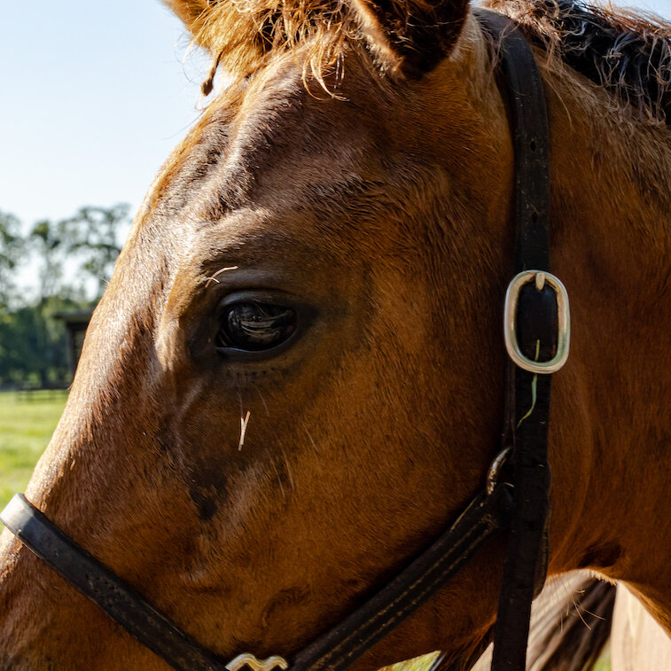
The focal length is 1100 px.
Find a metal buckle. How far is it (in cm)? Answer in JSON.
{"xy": [560, 321], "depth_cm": 52.1}
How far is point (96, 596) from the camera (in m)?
0.492
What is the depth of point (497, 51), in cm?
57.4
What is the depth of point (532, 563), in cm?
52.9
